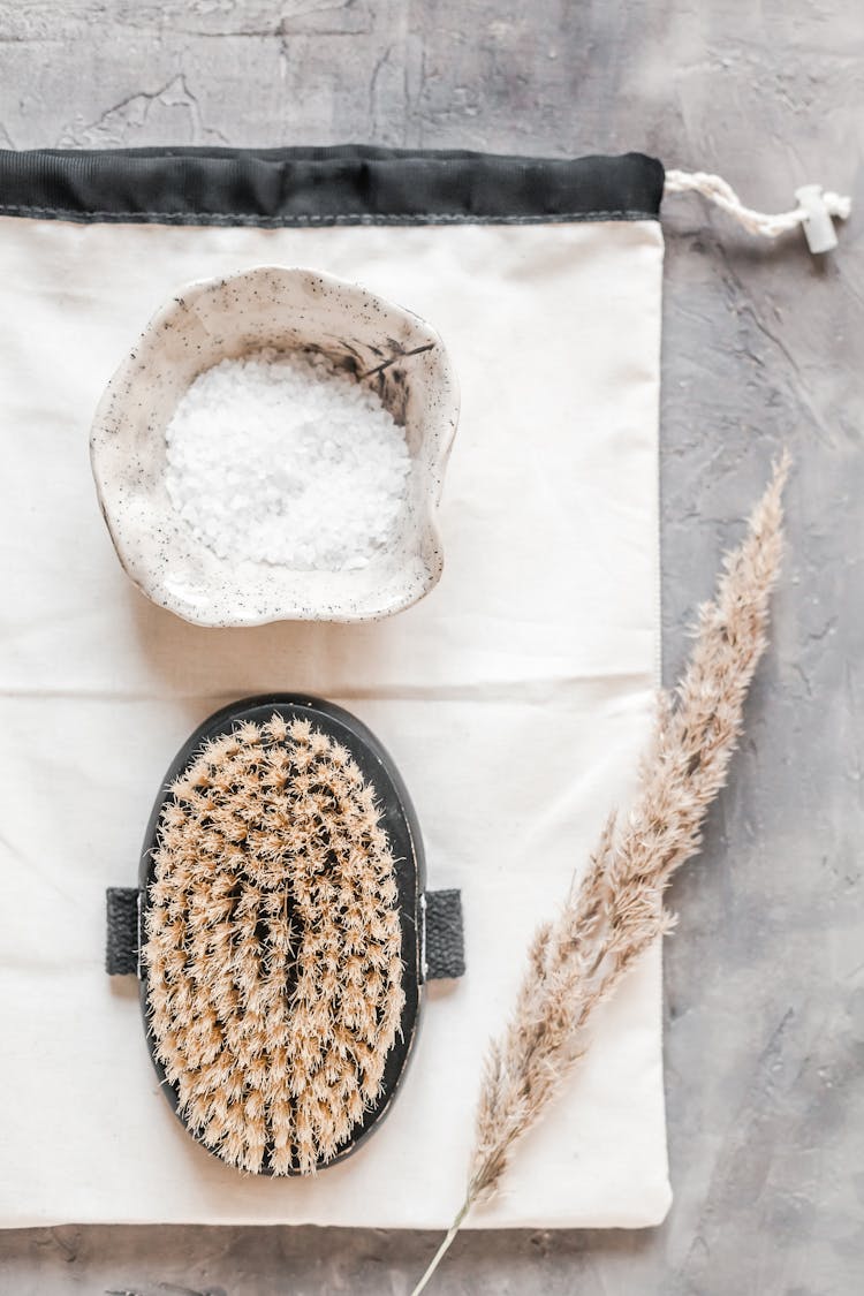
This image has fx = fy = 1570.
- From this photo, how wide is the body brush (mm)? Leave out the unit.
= 91
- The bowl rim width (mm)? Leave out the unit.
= 102
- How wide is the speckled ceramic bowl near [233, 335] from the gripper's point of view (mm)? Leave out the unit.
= 100
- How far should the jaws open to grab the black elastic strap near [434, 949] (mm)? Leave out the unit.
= 24
